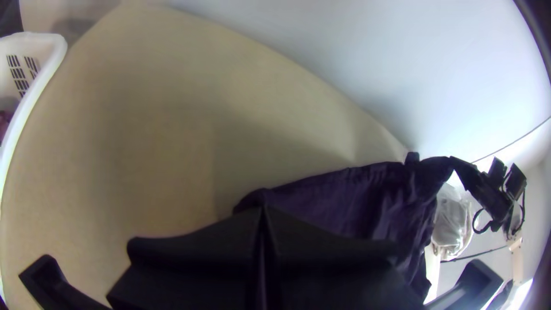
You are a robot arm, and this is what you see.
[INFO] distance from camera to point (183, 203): 168 mm
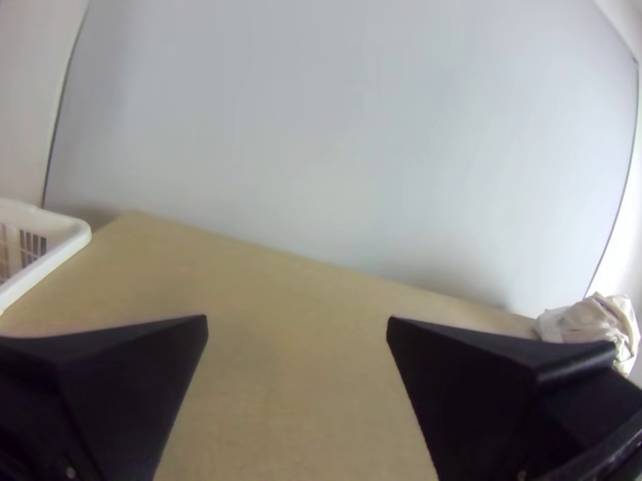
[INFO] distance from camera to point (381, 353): 361 mm
